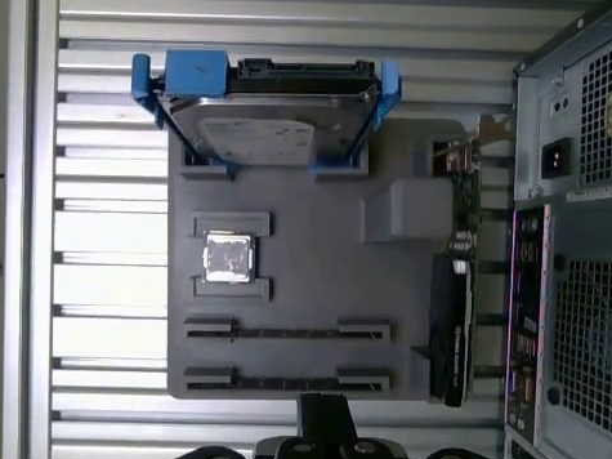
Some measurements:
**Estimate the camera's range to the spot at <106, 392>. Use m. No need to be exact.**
0.37

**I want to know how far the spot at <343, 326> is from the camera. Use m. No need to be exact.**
0.35

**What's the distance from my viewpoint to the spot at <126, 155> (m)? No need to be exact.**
0.38

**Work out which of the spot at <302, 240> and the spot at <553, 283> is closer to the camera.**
spot at <553, 283>

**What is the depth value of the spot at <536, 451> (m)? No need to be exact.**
0.32

